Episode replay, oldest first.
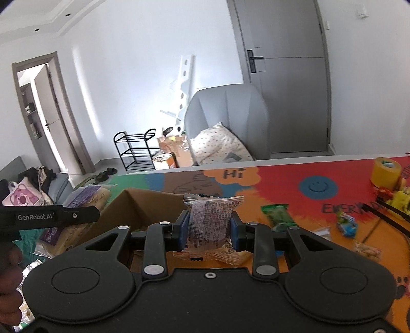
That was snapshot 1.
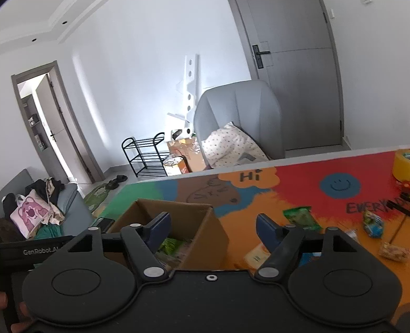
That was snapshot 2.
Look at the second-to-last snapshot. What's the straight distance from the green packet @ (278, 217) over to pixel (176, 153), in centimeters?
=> 169.6 cm
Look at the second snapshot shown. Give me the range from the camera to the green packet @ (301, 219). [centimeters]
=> 27.4 cm
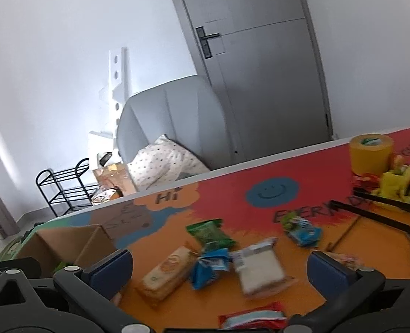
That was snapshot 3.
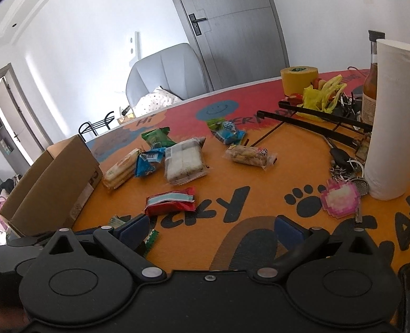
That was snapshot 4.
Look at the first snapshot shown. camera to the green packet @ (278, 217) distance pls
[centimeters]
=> 30.7 cm
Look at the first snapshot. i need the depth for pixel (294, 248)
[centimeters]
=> 7.1 cm
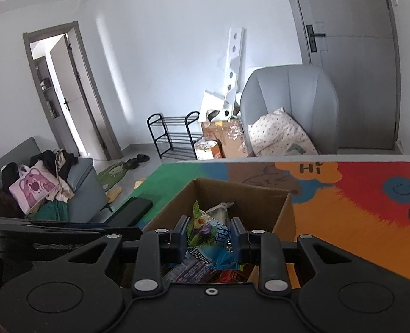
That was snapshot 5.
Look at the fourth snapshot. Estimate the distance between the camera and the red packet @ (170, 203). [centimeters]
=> 21.6 cm
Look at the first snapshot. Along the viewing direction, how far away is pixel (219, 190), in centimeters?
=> 45.9 cm
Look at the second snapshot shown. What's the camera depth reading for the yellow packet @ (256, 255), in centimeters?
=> 25.5 cm
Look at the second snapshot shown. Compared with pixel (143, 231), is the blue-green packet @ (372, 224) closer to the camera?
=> no
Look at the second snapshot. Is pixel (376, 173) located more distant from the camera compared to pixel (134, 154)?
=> no
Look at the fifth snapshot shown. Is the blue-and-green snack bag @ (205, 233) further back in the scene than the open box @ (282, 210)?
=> no
